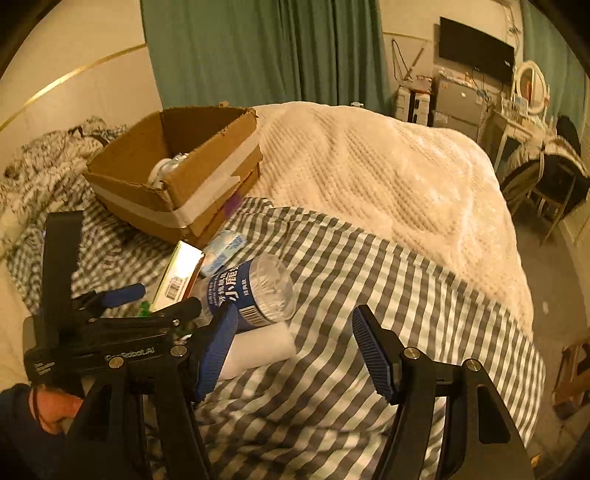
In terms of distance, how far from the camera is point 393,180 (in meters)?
0.355

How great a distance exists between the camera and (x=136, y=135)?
356mm

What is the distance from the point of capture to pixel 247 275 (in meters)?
0.173

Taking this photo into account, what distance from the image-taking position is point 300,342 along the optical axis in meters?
0.183

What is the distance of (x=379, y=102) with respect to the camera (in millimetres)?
1746

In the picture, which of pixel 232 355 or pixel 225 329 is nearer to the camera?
pixel 225 329

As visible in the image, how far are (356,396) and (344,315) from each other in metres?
0.068

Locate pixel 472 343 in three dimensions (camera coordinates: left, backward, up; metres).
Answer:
(-0.182, -0.165, -0.098)

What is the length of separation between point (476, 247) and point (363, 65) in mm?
2182

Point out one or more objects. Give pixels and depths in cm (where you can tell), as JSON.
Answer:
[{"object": "cream blanket", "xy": [387, 177], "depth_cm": 36.1}, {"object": "white tube", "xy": [258, 349], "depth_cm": 16.5}, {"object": "blue-labelled clear jar", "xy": [254, 292]}, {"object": "chair", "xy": [553, 177]}, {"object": "checked cloth", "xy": [369, 280], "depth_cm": 20.3}, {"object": "open cardboard box", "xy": [206, 192], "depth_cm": 28.8}]

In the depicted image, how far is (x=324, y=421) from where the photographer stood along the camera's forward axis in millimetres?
132

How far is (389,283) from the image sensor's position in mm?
203

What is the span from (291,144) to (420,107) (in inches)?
61.12

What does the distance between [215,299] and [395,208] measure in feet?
0.976

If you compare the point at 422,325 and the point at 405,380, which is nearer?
the point at 405,380

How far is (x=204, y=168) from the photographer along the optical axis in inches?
10.53

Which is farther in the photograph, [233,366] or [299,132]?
[299,132]

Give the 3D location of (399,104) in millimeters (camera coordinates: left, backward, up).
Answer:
(-808, -1376, 1109)
